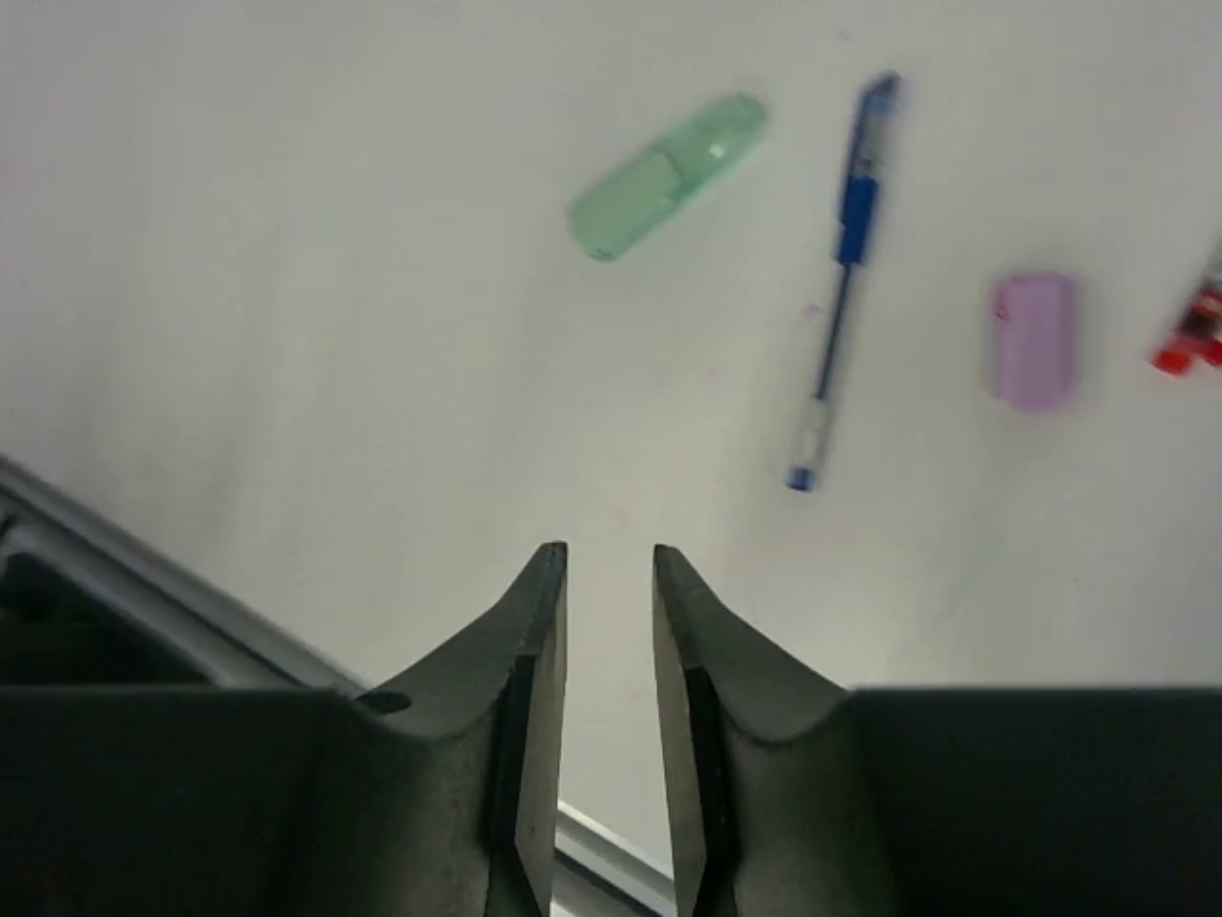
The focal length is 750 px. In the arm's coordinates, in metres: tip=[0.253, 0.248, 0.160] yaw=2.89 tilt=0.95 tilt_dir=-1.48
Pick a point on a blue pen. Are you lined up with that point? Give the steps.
Blue pen: pixel (841, 287)
Going straight down, the gripper lands at: (776, 519)
Error right in the picture ≈ 0.024 m
Error up in the picture ≈ 0.084 m
Picture right, in the arm's axes = (cos(yaw), sin(yaw)) = (cos(2.89), sin(2.89)) = (-0.969, 0.249)
Picture up, in the arm's axes = (-sin(yaw), cos(yaw)) = (-0.249, -0.969)
Move = error right * picture right + error up * picture up = 0.024 * (-0.969, 0.249) + 0.084 * (-0.249, -0.969) = (-0.044, -0.075) m
Target = tip + move = (0.253, 0.248) + (-0.044, -0.075) = (0.209, 0.173) m
Length of the move = sqrt((-0.044)^2 + (-0.075)^2) = 0.087 m
Lined up (within 0.02 m)? 0.087 >= 0.02, so no
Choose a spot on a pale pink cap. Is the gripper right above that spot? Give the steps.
Pale pink cap: pixel (1035, 339)
Going straight down, the gripper lands at: (776, 519)
Error right in the picture ≈ 0.085 m
Error up in the picture ≈ 0.060 m
Picture right, in the arm's axes = (cos(yaw), sin(yaw)) = (cos(2.89), sin(2.89)) = (-0.969, 0.249)
Picture up, in the arm's axes = (-sin(yaw), cos(yaw)) = (-0.249, -0.969)
Move = error right * picture right + error up * picture up = 0.085 * (-0.969, 0.249) + 0.060 * (-0.249, -0.969) = (-0.097, -0.037) m
Target = tip + move = (0.253, 0.248) + (-0.097, -0.037) = (0.156, 0.211) m
Length of the move = sqrt((-0.097)^2 + (-0.037)^2) = 0.104 m
Lined up (within 0.02 m)? 0.104 >= 0.02, so no
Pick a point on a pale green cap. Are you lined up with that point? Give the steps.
Pale green cap: pixel (667, 176)
Going straight down, the gripper lands at: (776, 519)
Error right in the picture ≈ -0.039 m
Error up in the picture ≈ 0.131 m
Picture right, in the arm's axes = (cos(yaw), sin(yaw)) = (cos(2.89), sin(2.89)) = (-0.969, 0.249)
Picture up, in the arm's axes = (-sin(yaw), cos(yaw)) = (-0.249, -0.969)
Move = error right * picture right + error up * picture up = -0.039 * (-0.969, 0.249) + 0.131 * (-0.249, -0.969) = (0.005, -0.137) m
Target = tip + move = (0.253, 0.248) + (0.005, -0.137) = (0.258, 0.111) m
Length of the move = sqrt(0.005^2 + (-0.137)^2) = 0.137 m
Lined up (within 0.02 m)? 0.137 >= 0.02, so no
